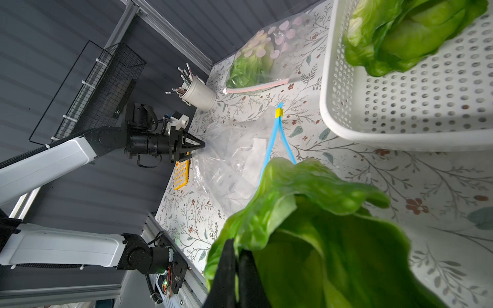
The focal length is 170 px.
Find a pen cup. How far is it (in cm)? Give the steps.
Position in the image: (199, 95)
Edge pixels: (188, 88), (213, 104)
Apparent size = √((213 − 188)² + (104 − 88)²) = 30 px
Real size ≈ 10.7 cm
Depth = focal length × real size / apparent size = 170 × 10.7 / 30 = 60.6 cm
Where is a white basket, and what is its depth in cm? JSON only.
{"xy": [425, 108], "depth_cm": 22.6}
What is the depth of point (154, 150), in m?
0.455
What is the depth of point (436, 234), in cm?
18.8
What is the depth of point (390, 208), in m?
0.220
